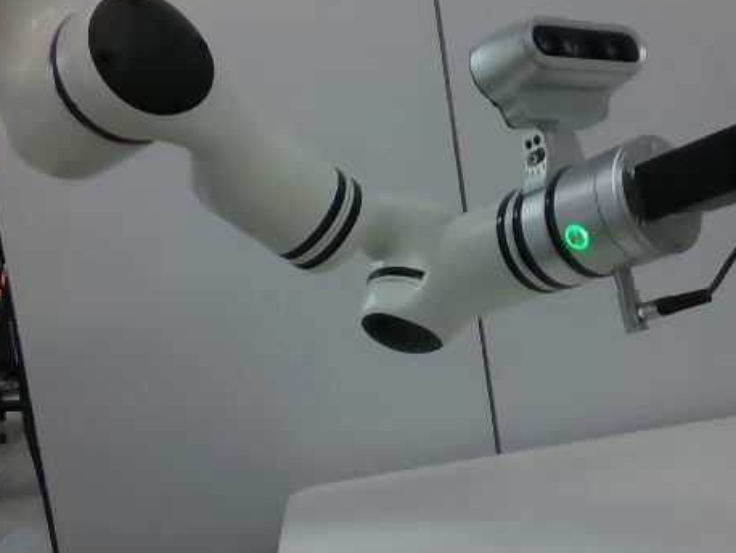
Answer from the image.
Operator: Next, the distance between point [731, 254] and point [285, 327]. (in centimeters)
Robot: Around 40.1 cm, point to point.
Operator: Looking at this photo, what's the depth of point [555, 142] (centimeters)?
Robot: I'd estimate 49.4 cm.
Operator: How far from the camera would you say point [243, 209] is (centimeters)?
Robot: Somewhere near 51.4 cm.
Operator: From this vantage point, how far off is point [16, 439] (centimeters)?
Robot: Approximately 435.7 cm.
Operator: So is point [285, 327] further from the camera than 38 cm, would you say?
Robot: Yes.
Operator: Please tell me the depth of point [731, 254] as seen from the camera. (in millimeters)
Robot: I'd say 848 mm.
